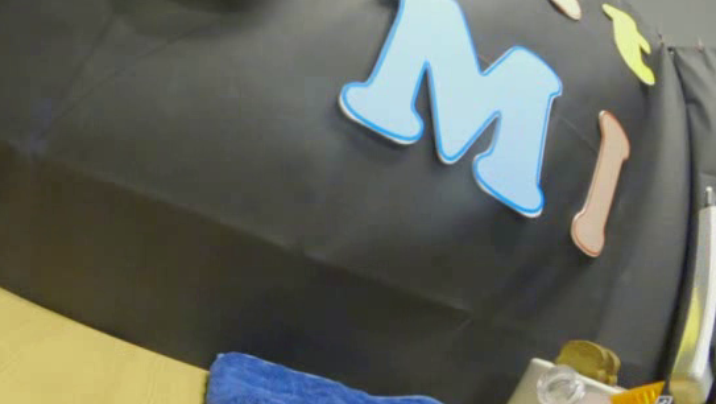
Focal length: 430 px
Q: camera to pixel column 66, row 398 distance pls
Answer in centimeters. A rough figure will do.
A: about 23 cm
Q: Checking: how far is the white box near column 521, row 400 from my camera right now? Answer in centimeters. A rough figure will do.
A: about 55 cm
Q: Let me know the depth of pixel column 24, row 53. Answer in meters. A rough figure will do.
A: about 0.36 m
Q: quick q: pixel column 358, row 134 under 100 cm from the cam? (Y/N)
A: Y
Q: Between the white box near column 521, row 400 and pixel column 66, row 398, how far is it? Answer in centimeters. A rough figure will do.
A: about 60 cm
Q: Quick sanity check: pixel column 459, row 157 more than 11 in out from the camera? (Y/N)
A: Y
